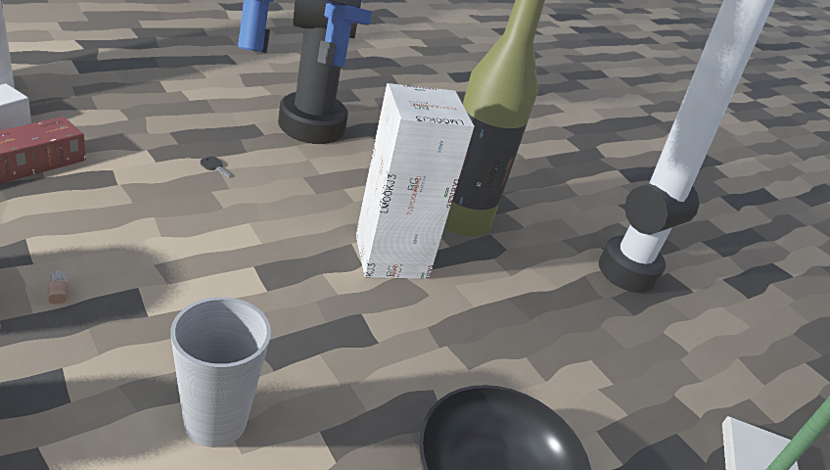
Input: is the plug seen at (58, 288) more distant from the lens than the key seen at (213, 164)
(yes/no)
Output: No.
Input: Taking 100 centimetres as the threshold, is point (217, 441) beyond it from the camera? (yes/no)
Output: No.
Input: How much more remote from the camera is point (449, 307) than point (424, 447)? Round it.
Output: Point (449, 307) sits 18 centimetres further back.
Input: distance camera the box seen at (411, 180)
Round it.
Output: 67 centimetres.
